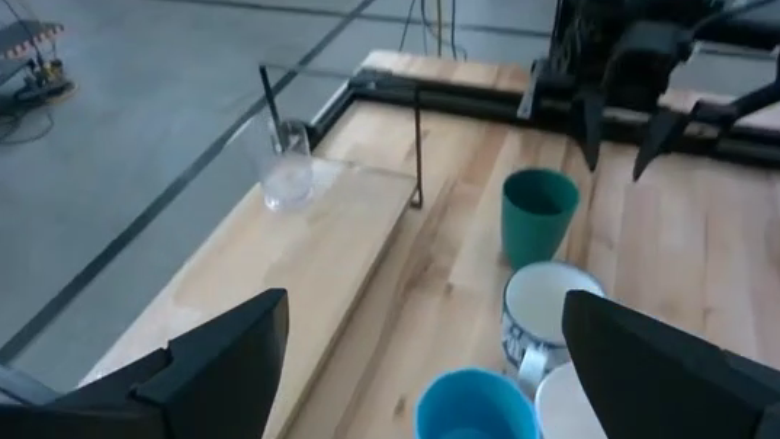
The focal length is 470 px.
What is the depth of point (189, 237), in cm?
183.1
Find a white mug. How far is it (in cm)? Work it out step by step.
Pixel: (543, 281)
Edges: (513, 365), (568, 264)
Span in the image = √((568 − 513)² + (365 − 264)²) = 115 px
Actual span ≈ 10.0 cm
Distance from the camera = focal length × actual span ÷ span in the image = 470 × 10.0 ÷ 115 = 40.9 cm
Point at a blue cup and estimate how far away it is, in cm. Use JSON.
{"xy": [475, 428], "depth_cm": 40.9}
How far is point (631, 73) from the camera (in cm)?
45.5
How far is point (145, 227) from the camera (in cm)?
189.0
